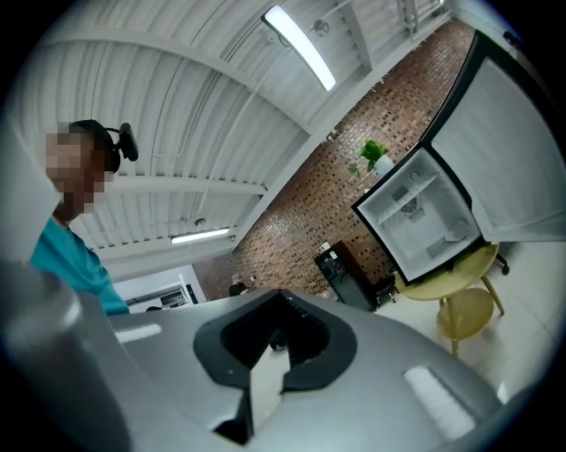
Give me the range from the camera to point [254, 309]. Somewhere near 71 mm.
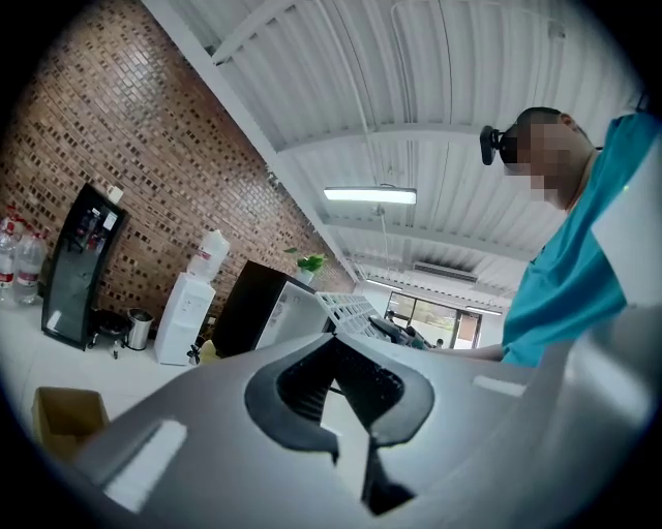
Give me the range from the camera to point [411, 356]. Somewhere near 71 mm.
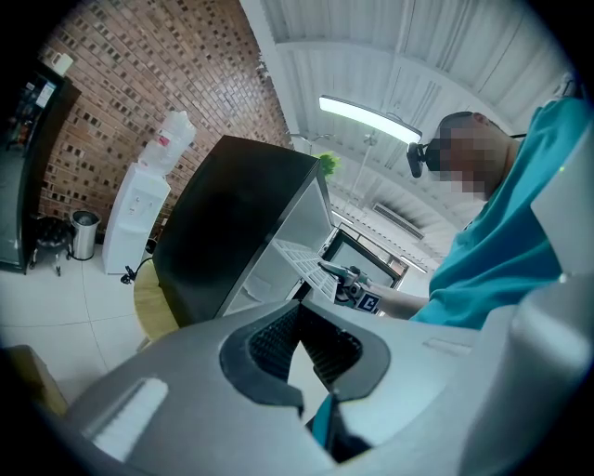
Give me the range from the camera to point [364, 323]. Somewhere near 70 mm.
